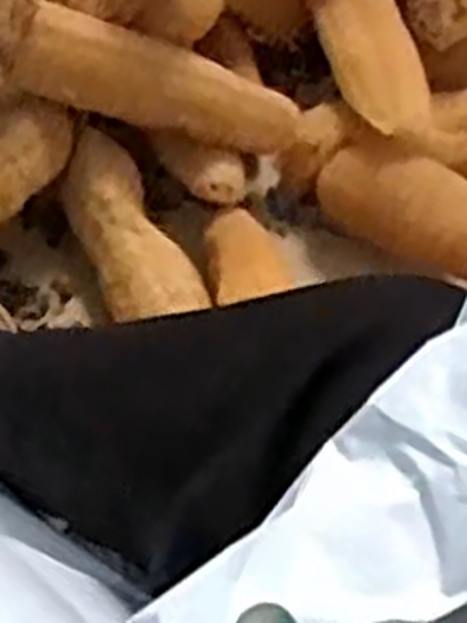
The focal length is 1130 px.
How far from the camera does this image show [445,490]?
285mm

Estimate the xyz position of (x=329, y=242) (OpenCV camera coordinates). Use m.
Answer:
(0.074, -0.054, 0.874)

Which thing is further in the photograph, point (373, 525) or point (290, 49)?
point (290, 49)

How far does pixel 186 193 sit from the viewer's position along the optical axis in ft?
2.924

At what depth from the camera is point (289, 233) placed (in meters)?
0.896

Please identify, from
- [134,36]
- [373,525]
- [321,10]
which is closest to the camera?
[373,525]

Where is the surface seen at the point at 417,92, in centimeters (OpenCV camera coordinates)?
(14.1, -16.9, 86.4)

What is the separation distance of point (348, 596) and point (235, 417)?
13.3 cm

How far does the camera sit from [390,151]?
0.836 m

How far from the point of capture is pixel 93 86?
0.791 meters

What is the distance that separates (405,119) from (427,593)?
607 mm

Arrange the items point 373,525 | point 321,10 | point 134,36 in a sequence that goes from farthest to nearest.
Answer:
point 321,10 > point 134,36 > point 373,525

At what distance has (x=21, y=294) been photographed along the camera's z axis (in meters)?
0.842

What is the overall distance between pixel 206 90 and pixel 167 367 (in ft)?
1.403

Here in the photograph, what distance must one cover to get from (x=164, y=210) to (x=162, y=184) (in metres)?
0.021

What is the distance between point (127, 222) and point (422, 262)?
0.711 ft

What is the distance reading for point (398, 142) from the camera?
83.6 cm

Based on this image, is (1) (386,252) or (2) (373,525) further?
(1) (386,252)

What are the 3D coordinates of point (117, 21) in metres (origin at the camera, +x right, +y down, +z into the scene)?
(-0.084, -0.210, 0.804)

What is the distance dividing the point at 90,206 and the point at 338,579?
57.1 centimetres

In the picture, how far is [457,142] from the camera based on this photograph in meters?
0.895

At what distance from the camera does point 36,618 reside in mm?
413

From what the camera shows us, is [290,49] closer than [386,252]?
No
